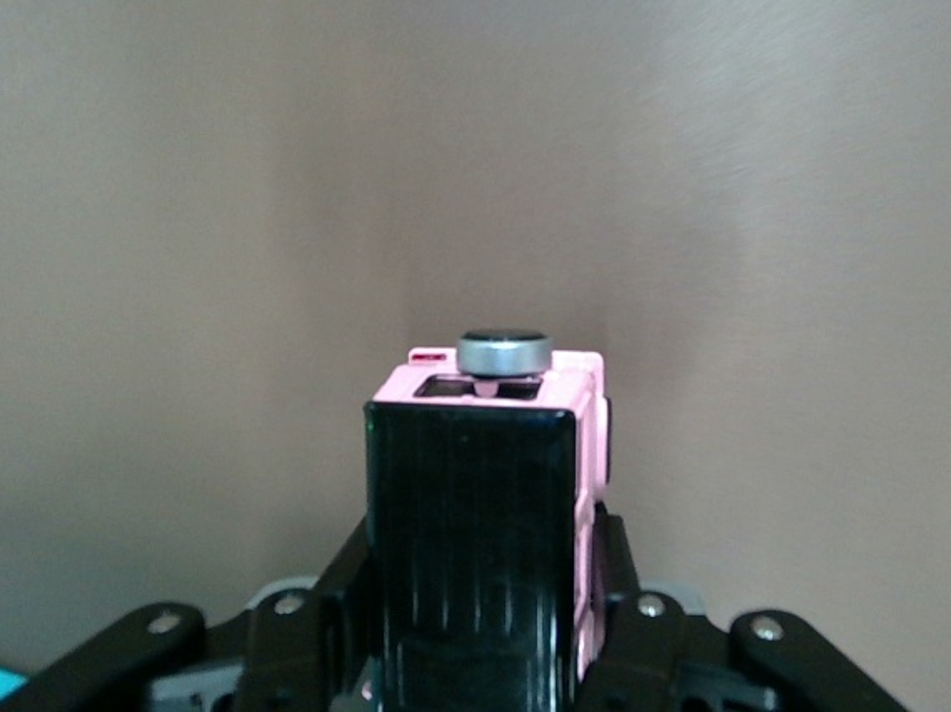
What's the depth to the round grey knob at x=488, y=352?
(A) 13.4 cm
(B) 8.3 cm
A
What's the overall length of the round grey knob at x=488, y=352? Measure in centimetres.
2.0 cm
